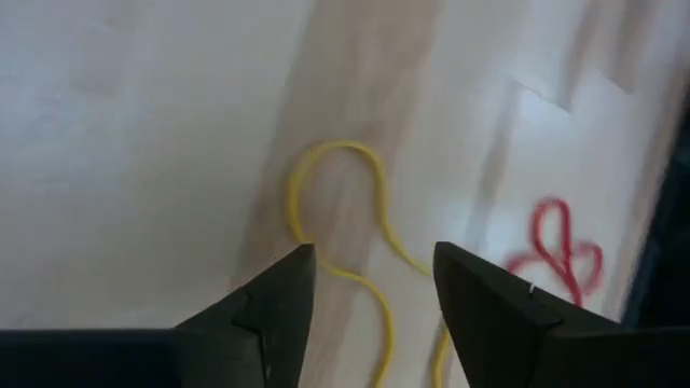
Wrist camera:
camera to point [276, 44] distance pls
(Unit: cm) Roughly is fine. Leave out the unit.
11

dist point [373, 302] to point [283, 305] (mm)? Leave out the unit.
73

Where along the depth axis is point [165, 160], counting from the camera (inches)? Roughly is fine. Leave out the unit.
4

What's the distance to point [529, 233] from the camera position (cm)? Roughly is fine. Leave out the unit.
17

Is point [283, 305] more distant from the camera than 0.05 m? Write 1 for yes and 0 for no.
1

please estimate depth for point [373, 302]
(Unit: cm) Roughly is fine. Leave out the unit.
14

